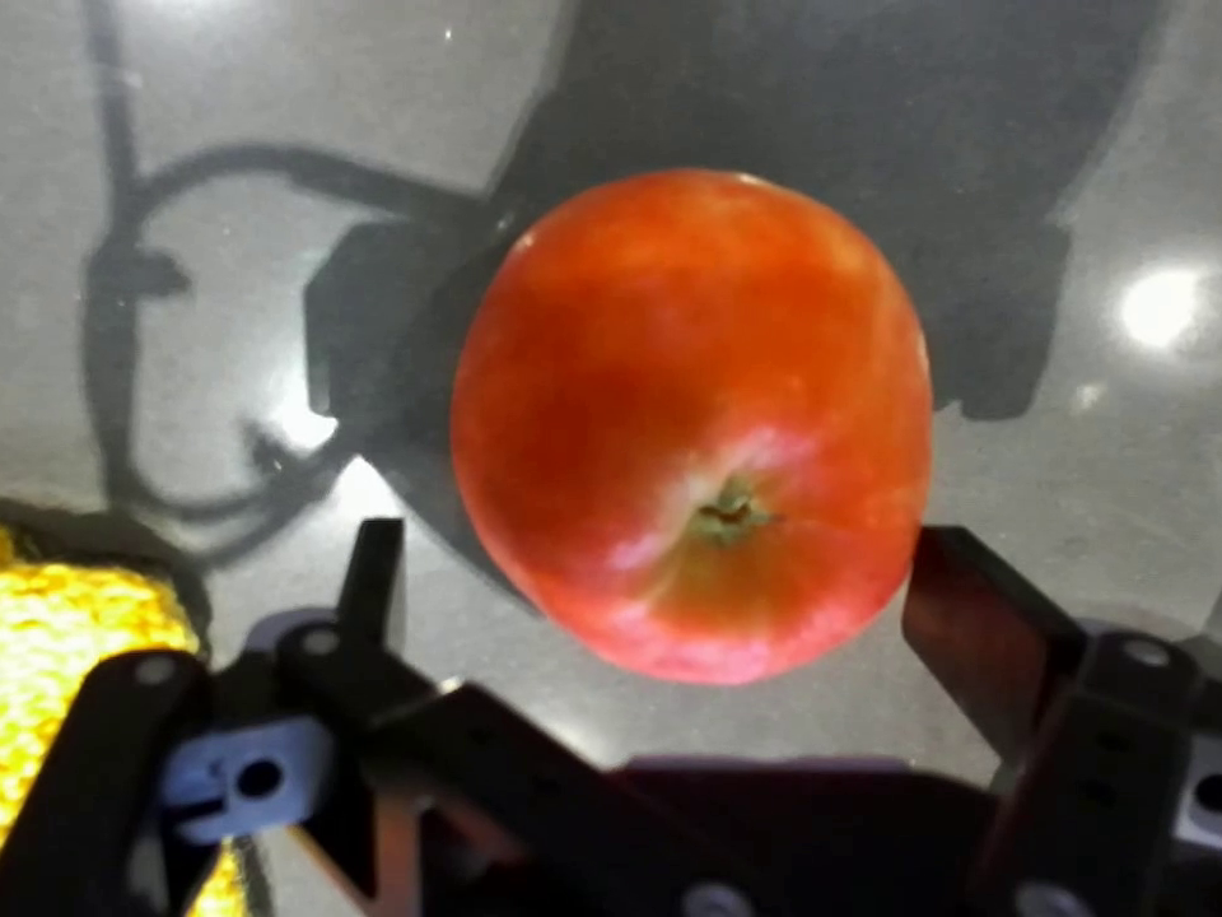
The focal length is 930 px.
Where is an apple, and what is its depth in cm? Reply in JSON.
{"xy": [698, 383], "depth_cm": 12.6}
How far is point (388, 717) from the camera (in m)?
0.10
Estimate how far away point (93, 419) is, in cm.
20.8
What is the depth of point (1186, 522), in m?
0.22
